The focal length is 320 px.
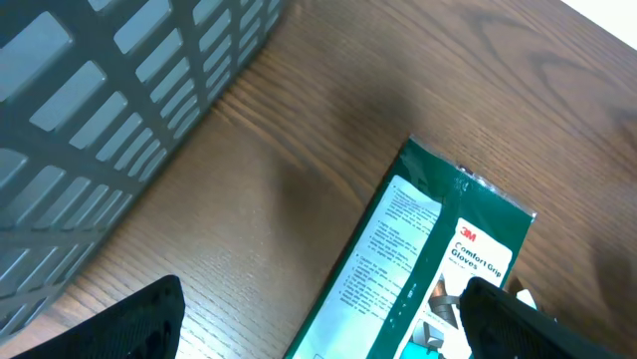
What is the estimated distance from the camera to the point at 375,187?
0.957 ft

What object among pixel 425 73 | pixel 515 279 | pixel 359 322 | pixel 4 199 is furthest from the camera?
pixel 425 73

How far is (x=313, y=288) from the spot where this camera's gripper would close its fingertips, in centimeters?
17.8

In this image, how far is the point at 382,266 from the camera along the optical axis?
263 mm

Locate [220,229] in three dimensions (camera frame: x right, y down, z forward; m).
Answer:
(-0.081, 0.040, 0.262)

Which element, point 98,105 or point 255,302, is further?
point 255,302

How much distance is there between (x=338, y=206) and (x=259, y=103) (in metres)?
0.117

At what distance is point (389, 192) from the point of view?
0.284 metres

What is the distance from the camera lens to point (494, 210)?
0.299m

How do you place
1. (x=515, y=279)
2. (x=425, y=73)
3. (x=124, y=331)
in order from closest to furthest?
(x=124, y=331) < (x=515, y=279) < (x=425, y=73)

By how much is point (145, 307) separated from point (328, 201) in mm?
212

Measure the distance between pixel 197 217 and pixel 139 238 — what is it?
4.5 cm

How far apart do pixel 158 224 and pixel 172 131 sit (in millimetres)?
89

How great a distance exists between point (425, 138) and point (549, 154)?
14.0 cm

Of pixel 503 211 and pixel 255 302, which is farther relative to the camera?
pixel 503 211

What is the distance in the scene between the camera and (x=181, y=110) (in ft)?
0.648

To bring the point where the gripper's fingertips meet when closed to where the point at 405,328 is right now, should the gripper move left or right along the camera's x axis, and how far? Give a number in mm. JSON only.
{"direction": "right", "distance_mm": 68}

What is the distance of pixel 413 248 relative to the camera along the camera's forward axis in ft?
0.890

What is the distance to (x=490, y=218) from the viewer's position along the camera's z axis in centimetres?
29.5

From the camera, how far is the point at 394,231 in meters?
0.273

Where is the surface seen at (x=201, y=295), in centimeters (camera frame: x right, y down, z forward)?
(-9.2, 8.9, 24.9)

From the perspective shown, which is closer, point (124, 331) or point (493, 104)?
point (124, 331)

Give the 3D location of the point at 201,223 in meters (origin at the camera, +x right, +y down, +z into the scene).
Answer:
(-0.096, 0.035, 0.261)

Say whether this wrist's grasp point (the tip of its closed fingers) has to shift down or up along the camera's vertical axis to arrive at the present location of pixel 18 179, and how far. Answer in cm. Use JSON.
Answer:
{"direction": "up", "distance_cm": 3.4}

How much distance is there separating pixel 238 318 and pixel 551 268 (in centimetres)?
29.0

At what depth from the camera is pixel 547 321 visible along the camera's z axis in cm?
6.7

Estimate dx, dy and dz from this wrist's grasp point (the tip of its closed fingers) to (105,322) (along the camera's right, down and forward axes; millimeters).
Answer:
(-43, -5, -30)
